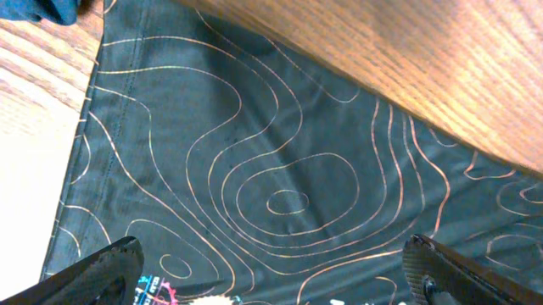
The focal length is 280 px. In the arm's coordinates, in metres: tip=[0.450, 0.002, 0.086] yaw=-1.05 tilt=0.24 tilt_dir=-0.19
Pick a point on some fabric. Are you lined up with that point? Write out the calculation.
Fabric: at (272, 178)
Spot straight below the gripper: (250, 164)
Error right in the image ≈ 0.015 m
Error up in the image ≈ -0.011 m
Image right, in the arm's axes = (cos(yaw), sin(yaw)) = (cos(-1.05), sin(-1.05)) = (0.498, -0.867)
Image up, in the arm's axes = (-sin(yaw), cos(yaw)) = (0.867, 0.498)
Move = error right * image right + error up * image up = 0.015 * (0.498, -0.867) + (-0.011) * (0.867, 0.498) = (-0.002, -0.018) m
Target = tip + move = (0.450, 0.002) + (-0.002, -0.018) = (0.448, -0.016) m
Length of the move = sqrt((-0.002)^2 + (-0.018)^2) = 0.018 m
Lined up (within 0.02 m)? 0.018 < 0.02, so yes
